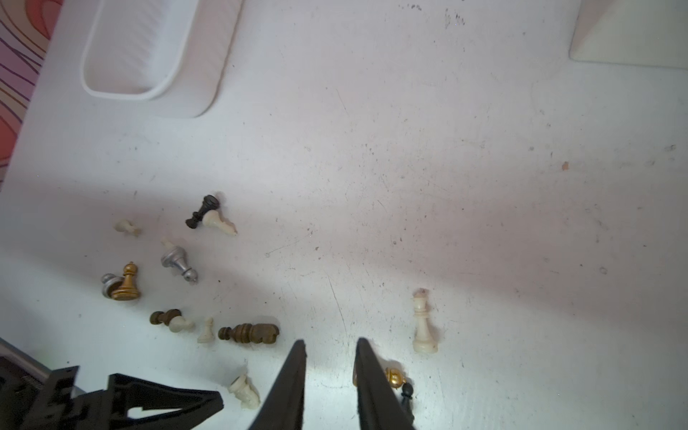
Operator: How far is pixel x=537, y=90 from me, looking through this camera?
Robot: 21.0 cm
Operator: How far is the black pawn at pixel x=407, y=390 from me, looking through this camera?
Robot: 19.6 cm
Operator: How far is pixel x=540, y=98 from me, looking through this camera?
Robot: 20.8 cm
Operator: How far is pixel x=221, y=136 from me, looking through this camera?
Robot: 30.0 cm
